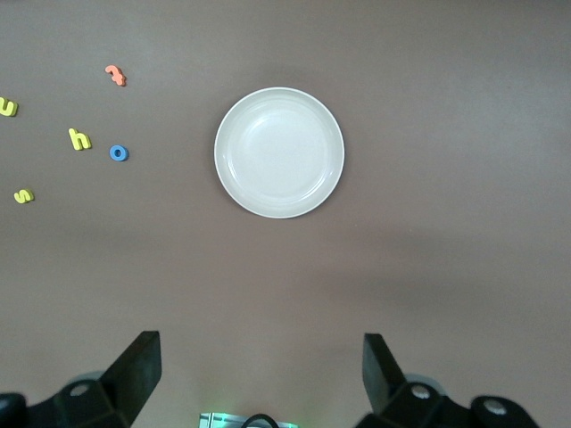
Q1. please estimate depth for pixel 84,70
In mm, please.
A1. approx. 522 mm

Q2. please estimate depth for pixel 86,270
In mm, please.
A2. approx. 600 mm

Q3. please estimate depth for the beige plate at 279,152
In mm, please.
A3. approx. 547 mm

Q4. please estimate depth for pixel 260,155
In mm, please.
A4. approx. 548 mm

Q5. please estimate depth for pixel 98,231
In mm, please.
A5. approx. 584 mm

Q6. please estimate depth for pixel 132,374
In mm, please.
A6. approx. 122 mm

